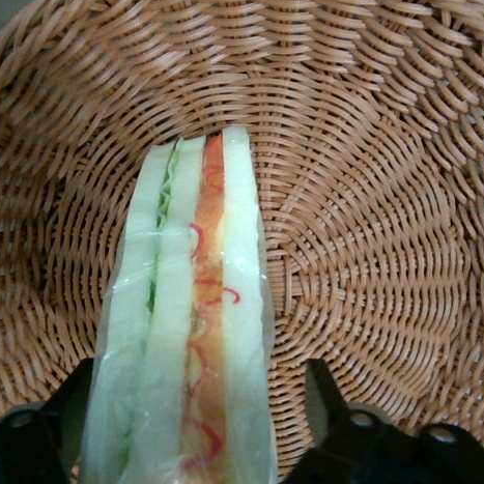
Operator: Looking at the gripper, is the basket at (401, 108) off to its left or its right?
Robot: right
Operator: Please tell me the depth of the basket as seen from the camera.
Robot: 0.19 m
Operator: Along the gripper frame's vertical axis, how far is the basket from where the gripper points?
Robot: 0.11 m up
